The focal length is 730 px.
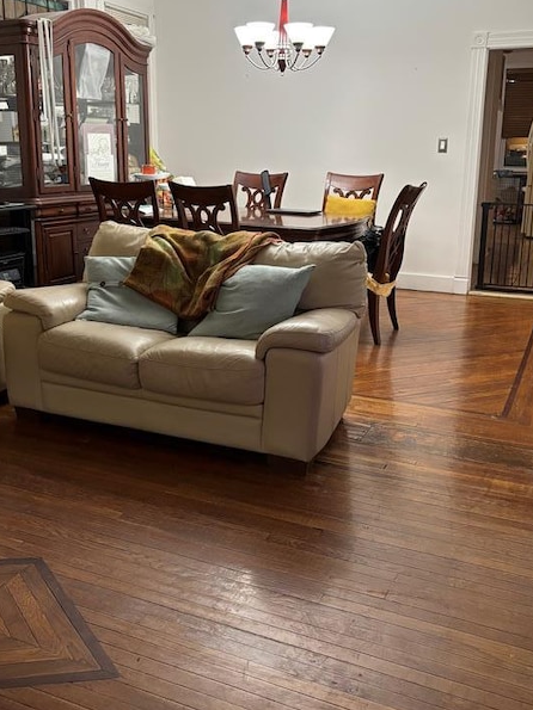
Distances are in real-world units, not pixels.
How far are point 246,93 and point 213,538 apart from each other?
5341mm

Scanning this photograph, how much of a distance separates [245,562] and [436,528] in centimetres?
71

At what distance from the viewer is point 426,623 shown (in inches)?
83.0

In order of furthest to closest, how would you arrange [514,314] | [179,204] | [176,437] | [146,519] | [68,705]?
[514,314] > [179,204] > [176,437] > [146,519] > [68,705]

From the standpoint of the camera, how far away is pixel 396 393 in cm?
396

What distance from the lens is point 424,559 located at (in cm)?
242

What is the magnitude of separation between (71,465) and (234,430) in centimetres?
70

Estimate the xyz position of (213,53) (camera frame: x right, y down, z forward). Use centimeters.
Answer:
(-51, -292, 686)

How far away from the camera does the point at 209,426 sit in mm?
3042

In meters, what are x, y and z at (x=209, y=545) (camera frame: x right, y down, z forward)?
(-0.19, 0.64, 2.46)

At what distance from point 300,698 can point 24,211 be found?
416 centimetres

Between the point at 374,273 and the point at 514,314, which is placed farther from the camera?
the point at 514,314

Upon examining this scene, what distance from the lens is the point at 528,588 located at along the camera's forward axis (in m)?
2.28

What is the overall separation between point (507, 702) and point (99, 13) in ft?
17.7

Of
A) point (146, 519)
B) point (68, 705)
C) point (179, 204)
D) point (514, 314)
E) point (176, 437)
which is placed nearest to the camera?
point (68, 705)

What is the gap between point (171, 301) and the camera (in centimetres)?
341

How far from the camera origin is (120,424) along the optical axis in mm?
3229

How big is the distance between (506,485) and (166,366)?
143 cm

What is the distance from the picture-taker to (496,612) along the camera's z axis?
2.16 m

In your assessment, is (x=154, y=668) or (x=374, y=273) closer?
(x=154, y=668)

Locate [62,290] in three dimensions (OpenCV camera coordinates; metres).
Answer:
(-0.99, -0.31, 3.48)

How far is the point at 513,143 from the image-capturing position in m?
12.0

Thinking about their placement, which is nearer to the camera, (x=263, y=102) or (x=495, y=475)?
(x=495, y=475)
